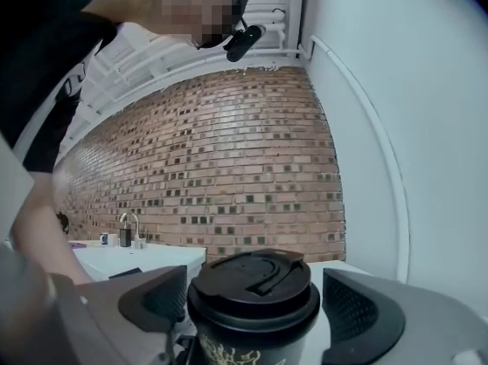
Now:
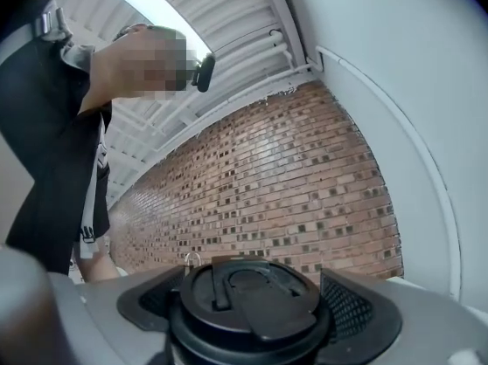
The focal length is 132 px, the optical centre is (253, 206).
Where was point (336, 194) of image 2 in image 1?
[290, 171]
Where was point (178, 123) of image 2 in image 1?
[147, 74]
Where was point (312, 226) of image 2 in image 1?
[261, 198]
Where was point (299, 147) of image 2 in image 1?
[264, 120]
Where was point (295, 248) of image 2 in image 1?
[240, 218]
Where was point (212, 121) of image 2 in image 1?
[182, 78]
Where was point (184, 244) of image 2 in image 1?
[123, 205]
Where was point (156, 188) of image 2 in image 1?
[105, 142]
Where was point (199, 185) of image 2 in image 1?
[151, 141]
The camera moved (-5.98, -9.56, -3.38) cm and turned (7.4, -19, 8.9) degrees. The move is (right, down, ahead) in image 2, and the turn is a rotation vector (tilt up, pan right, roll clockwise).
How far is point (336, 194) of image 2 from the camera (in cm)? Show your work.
In image 1: (290, 171)
Lens distortion: too large to triangulate
Depth: about 71.3 cm
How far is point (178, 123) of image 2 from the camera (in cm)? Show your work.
In image 1: (147, 74)
Lens distortion: too large to triangulate
Depth: about 174.4 cm
